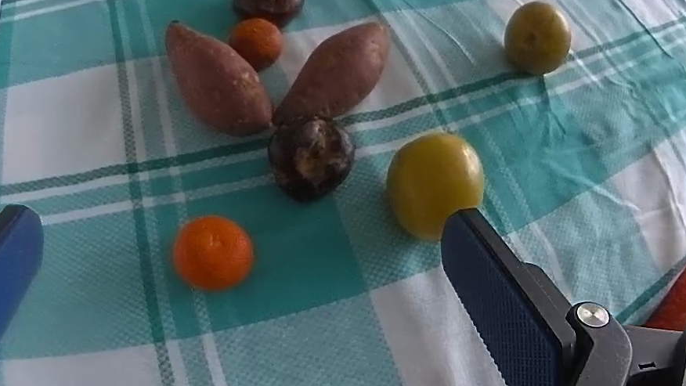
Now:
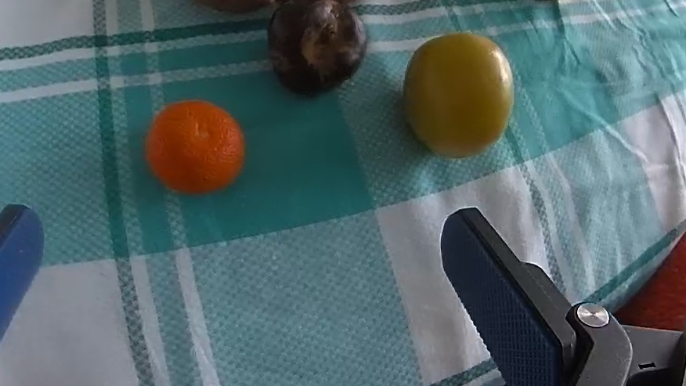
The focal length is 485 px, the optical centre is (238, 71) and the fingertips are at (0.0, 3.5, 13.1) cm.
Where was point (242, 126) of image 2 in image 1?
[250, 233]
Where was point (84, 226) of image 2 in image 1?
[127, 319]
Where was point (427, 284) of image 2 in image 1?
[418, 348]
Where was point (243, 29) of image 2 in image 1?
[251, 148]
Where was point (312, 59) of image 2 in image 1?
[306, 172]
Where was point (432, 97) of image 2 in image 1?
[409, 195]
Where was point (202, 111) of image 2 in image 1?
[215, 225]
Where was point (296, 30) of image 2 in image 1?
[290, 150]
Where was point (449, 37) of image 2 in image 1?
[426, 138]
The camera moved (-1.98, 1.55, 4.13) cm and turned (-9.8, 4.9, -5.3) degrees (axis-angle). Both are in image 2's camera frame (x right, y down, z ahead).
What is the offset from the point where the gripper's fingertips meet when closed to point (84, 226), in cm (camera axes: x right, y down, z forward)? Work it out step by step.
Match in image 1: (127, 319)
Lens distortion: too large to triangulate
Estimated depth ≈ 16.6 cm
Right of the camera ≈ -5.7 cm
Down from the camera ≈ 5.7 cm
From the fingertips = (right, down, depth) - fingertips = (-5.7, 5.7, 16.6) - (0.0, 3.5, 13.1) = (-5.7, 2.2, 3.5) cm
Is that point where the fingertips would close? no
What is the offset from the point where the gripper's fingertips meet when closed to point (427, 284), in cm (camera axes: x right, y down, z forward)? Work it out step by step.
Match in image 1: (418, 348)
Lens distortion: large, but it has little effect on this depth
Corrected for the turn = (418, 348) rotated by (9.8, -4.9, 5.3) degrees = (340, 254)
Disparity in x = 340 - 427 = -87 px
Pixels from centre = 340 - 238 = 102 px
Depth = (focal length * move right - pixels from centre * move ahead) / disparity = (485 * (-1.98) - 102 * 4.13) / (-87) = (-960.3 - 421.26) / (-87) = -1381.56 / (-87) = 15.9 cm
Right of the camera ≈ 7.1 cm
Down from the camera ≈ 8.0 cm
From the fingertips = (right, down, depth) - fingertips = (7.1, 8.0, 15.9) - (0.0, 3.5, 13.1) = (7.1, 4.5, 2.8) cm
Is that point where the fingertips would close? no
